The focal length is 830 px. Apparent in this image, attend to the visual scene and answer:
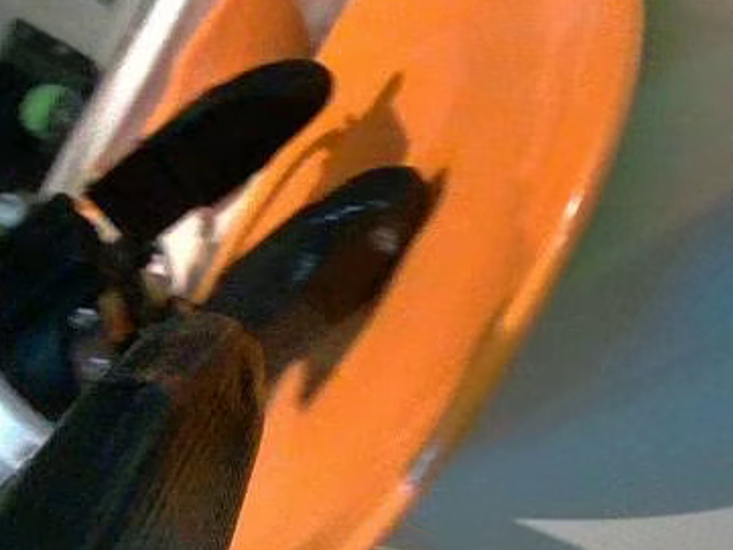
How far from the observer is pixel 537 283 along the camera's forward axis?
12.1 centimetres

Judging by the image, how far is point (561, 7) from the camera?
0.17 meters

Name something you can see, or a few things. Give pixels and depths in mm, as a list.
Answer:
- plate [492,116]: 182 mm

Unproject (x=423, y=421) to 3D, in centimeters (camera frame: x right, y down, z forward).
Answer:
(0.9, 2.3, 13.0)

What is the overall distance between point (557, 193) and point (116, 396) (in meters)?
0.08

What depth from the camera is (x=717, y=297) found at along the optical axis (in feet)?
0.49

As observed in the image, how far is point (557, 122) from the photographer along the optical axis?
14.7 centimetres

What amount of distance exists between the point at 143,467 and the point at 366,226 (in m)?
0.12

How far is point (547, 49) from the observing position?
16.8 cm

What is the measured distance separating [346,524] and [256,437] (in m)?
0.04

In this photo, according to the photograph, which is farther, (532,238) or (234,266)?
(234,266)

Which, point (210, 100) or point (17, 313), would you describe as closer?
point (17, 313)

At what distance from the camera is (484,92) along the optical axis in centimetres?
19.2

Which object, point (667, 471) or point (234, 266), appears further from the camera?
point (667, 471)

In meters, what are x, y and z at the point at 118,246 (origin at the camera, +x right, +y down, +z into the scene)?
(-0.073, -0.008, 0.254)

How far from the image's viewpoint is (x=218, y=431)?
0.279ft

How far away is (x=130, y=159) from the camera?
0.819ft

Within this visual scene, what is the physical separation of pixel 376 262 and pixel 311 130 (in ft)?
0.42
